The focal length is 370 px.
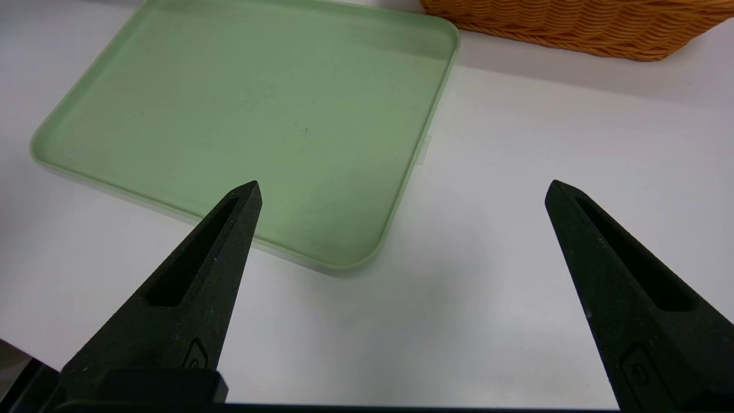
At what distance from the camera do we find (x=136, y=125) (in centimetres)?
37.7

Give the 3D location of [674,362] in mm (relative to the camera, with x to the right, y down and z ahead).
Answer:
(52, 26, 63)

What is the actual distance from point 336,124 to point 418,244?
0.450 ft

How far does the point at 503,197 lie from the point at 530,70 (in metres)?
0.135

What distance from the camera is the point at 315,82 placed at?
1.206ft

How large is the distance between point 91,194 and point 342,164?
24.4 centimetres

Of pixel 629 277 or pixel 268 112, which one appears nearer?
pixel 629 277

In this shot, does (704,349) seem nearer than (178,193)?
Yes

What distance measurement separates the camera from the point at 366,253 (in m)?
0.289

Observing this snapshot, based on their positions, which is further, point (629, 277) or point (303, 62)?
point (303, 62)

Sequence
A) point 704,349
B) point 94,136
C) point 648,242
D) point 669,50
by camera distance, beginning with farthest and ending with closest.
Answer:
1. point 94,136
2. point 669,50
3. point 648,242
4. point 704,349

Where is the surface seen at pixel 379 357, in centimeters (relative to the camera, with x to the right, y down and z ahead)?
(0.7, 10.3, 25.8)

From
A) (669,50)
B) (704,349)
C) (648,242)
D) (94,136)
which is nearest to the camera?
(704,349)

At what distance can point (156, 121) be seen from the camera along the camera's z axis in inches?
14.78

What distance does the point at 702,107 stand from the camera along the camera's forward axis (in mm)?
302

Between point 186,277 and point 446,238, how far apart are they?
8.95 inches

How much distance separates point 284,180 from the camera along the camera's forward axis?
325 mm

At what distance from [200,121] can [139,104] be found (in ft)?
0.271

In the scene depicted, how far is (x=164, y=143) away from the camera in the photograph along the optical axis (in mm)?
362

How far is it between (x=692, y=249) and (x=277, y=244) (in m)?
0.304

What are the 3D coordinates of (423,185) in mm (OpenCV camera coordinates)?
(44, -19, 307)

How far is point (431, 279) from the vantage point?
275mm

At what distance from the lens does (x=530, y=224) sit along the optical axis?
0.282 m
